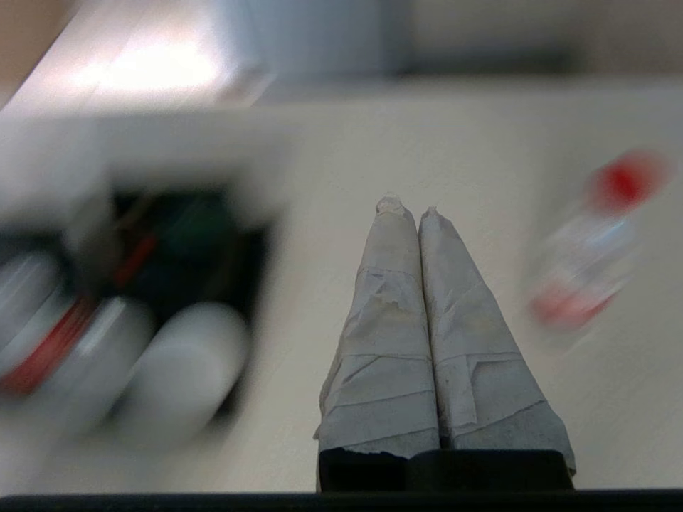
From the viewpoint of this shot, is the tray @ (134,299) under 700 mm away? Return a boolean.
True
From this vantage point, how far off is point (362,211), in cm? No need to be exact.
53 cm.
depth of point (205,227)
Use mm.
484 mm.
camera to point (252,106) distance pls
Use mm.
648 mm.
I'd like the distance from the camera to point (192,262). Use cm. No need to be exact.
48 cm.
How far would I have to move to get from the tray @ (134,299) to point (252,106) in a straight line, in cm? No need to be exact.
32 cm.
